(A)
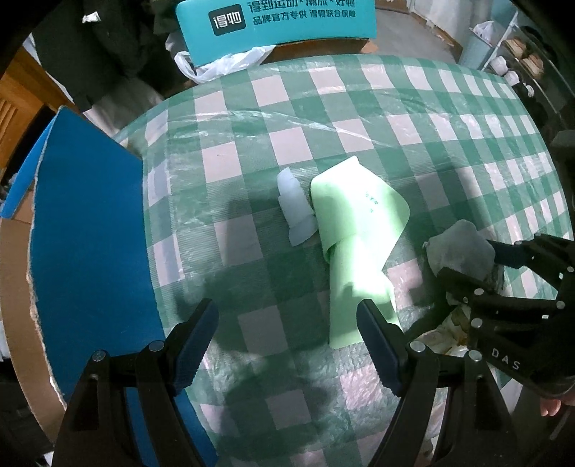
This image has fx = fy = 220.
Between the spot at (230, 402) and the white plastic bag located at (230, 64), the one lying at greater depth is the white plastic bag located at (230, 64).
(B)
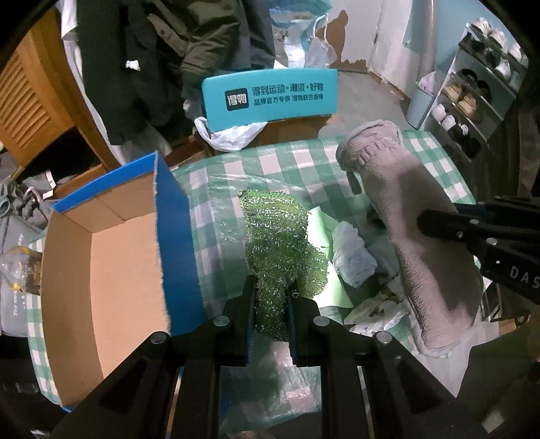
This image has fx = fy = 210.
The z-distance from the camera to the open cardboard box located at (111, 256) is 26.9 cm.
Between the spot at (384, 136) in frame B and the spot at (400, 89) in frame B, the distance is 172.4 cm.
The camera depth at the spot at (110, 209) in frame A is 12.3 cm.
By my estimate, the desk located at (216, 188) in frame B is 30.3 cm from the camera.
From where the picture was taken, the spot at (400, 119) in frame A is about 17.5 cm away.
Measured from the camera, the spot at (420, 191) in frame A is 16.9 cm away.
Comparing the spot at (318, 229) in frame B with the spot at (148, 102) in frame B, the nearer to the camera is the spot at (318, 229) in frame B.
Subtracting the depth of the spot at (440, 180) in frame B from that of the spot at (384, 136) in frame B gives -18.8 cm.
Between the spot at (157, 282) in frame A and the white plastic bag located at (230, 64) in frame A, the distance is 33.7 cm.
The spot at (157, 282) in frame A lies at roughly 15.4 cm from the camera.
